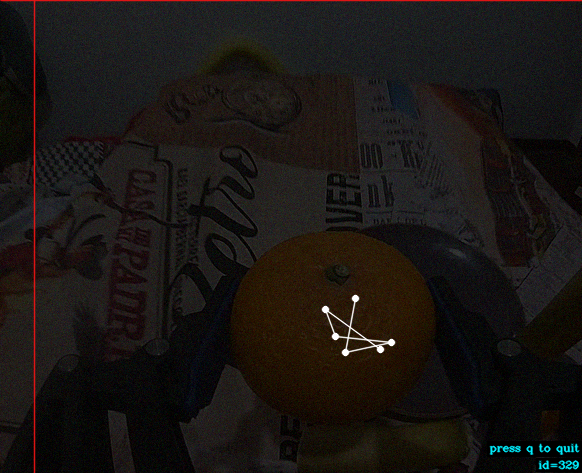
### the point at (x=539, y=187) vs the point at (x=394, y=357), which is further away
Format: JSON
{"value": "point at (x=539, y=187)"}

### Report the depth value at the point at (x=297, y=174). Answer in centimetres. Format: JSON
{"value_cm": 40.5}

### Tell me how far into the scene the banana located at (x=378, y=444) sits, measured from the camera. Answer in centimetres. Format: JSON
{"value_cm": 17.1}

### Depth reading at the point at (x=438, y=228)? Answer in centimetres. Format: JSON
{"value_cm": 35.0}

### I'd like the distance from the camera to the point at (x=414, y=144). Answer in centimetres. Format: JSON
{"value_cm": 44.5}

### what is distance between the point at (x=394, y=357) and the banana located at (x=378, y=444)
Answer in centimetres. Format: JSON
{"value_cm": 13.3}

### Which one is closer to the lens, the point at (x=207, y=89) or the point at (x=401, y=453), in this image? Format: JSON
{"value": "point at (x=401, y=453)"}

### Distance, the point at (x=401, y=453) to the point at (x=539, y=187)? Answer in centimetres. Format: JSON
{"value_cm": 45.8}

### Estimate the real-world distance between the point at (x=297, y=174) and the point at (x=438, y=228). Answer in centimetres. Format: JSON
{"value_cm": 18.2}

